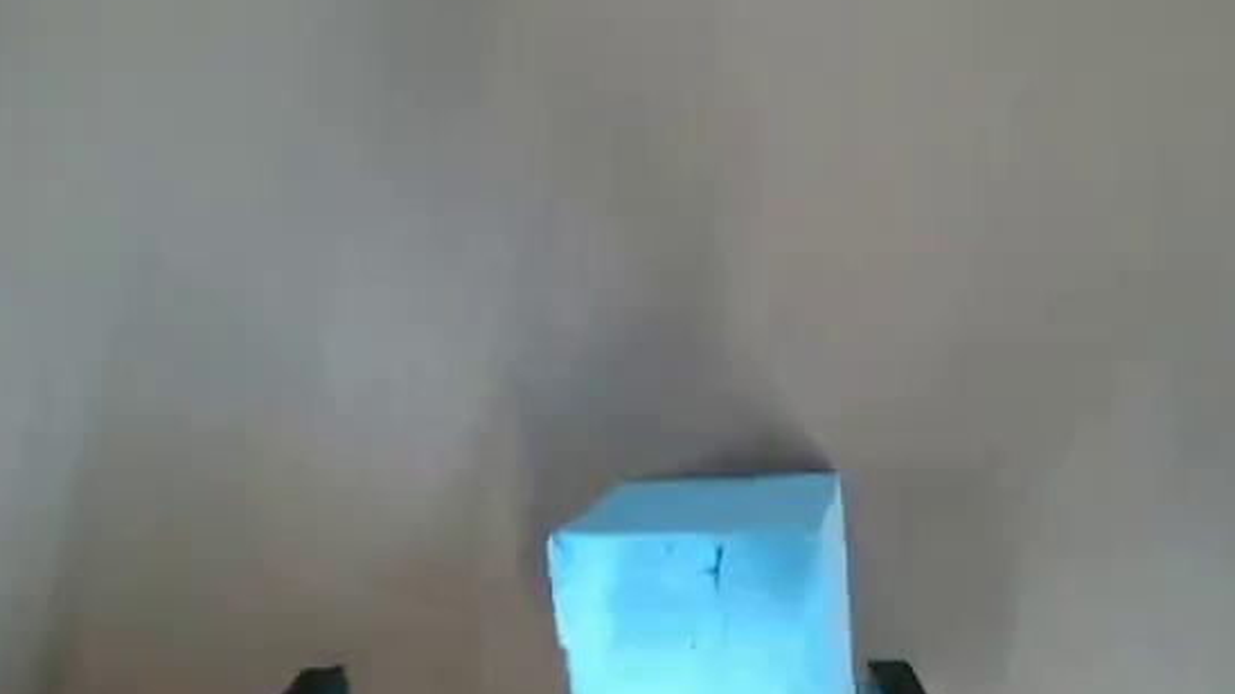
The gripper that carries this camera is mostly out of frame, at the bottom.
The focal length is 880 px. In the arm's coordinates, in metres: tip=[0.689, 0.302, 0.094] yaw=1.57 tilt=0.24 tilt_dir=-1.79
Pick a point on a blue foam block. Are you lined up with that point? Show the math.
Blue foam block: pixel (706, 643)
Spot straight below the gripper: (656, 613)
Error right in the image: about 0.010 m
Error up in the image: about -0.005 m
Image right, in the arm's axes = (cos(yaw), sin(yaw)) = (cos(1.57), sin(1.57)) = (0.001, 1.000)
Image up, in the arm's axes = (-sin(yaw), cos(yaw)) = (-1.000, 0.001)
Move = error right * image right + error up * image up = 0.010 * (0.001, 1.000) + (-0.005) * (-1.000, 0.001) = (0.005, 0.010) m
Target = tip + move = (0.689, 0.302) + (0.005, 0.010) = (0.694, 0.312) m
Length of the move = sqrt(0.005^2 + 0.010^2) = 0.011 m
Lined up (within 0.02 m)? 0.011 < 0.02, so yes
